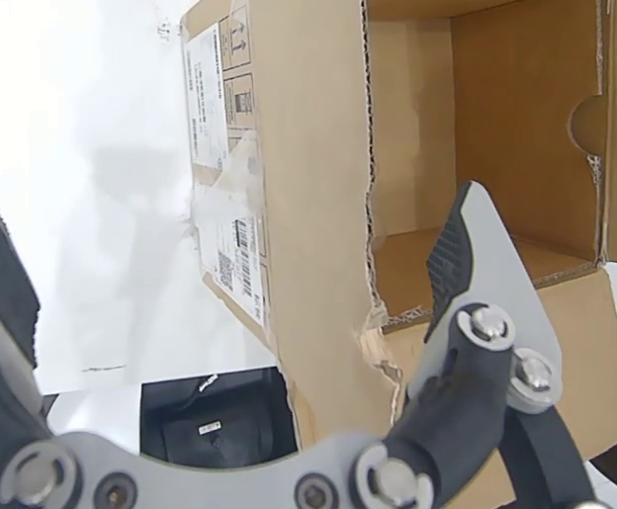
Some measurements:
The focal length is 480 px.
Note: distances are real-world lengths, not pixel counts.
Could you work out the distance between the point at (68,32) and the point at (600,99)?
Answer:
436 millimetres
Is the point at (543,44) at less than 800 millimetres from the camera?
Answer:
Yep
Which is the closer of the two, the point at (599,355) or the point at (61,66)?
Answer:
The point at (61,66)
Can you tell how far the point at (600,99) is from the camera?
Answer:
407 millimetres
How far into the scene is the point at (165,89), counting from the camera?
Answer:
372 millimetres
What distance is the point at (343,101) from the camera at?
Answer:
153 millimetres
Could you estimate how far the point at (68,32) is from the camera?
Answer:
322 millimetres
